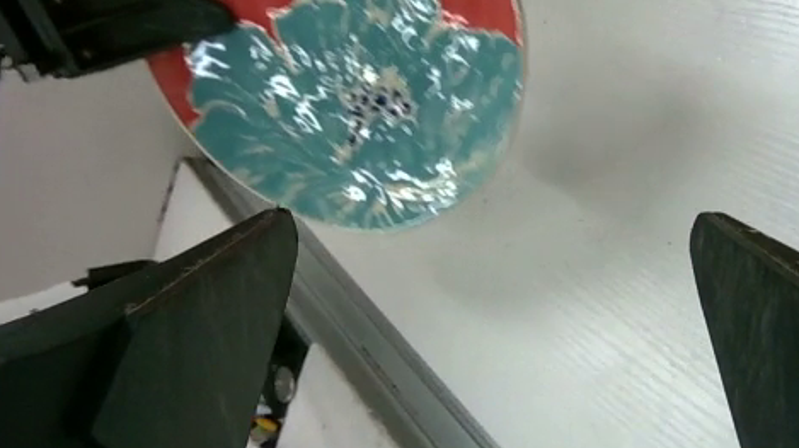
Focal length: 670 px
can u tell if the held bowl at <333, 4> is left or right of gripper
Left
Suppose you drive the end effector forward by 20 cm. Would you still come up short of the held bowl at <333, 4>? Answer yes or no.
No
